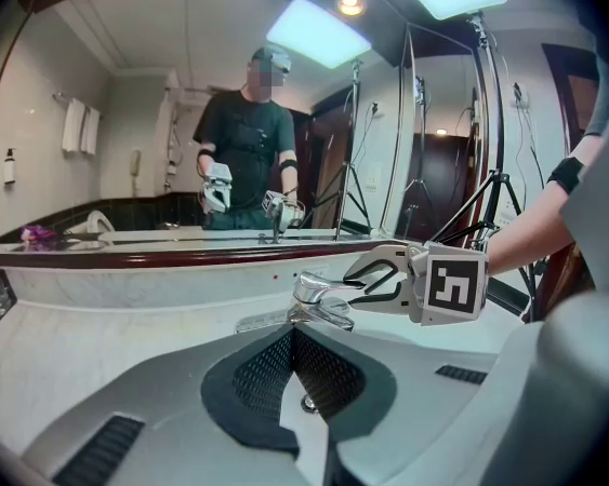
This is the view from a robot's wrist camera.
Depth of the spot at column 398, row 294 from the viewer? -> 8.3 in
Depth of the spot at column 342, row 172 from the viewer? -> 30.1 in
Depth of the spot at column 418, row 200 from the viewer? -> 30.9 in
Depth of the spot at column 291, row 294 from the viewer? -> 16.1 in
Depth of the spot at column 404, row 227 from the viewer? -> 34.3 in
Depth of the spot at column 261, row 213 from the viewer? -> 34.6 in
